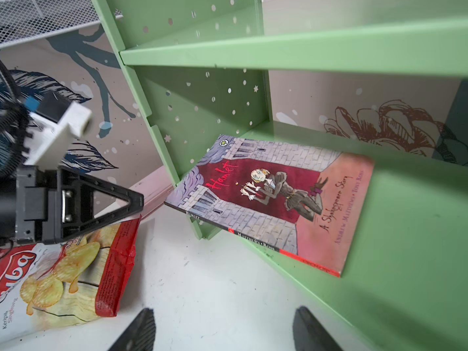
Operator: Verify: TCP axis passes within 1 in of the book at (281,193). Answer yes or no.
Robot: No
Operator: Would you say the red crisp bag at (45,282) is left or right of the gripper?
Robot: Left for the red crisp bag at (45,282).
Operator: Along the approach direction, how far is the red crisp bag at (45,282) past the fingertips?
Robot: I'd say 16.8 cm.
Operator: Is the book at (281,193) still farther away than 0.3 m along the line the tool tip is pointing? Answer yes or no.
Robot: No
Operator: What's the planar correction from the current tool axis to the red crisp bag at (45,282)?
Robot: Go 26.2 cm left and 16.5 cm down.
